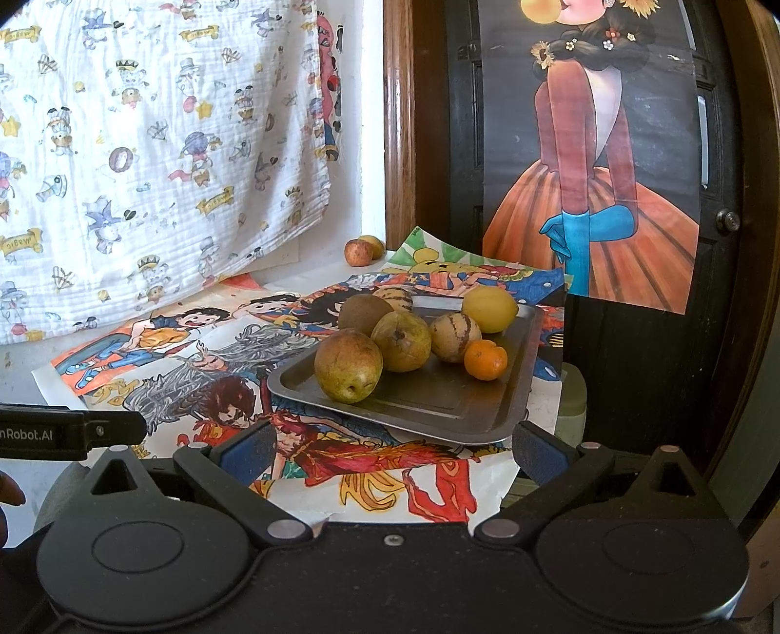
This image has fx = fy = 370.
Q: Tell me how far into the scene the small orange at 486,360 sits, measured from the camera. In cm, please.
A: approx. 29.4cm
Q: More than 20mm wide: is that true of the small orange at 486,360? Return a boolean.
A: true
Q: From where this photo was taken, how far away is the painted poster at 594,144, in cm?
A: approx. 71.3cm
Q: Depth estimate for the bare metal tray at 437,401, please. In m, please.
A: approx. 0.280m
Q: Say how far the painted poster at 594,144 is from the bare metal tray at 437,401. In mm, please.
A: approx. 825mm
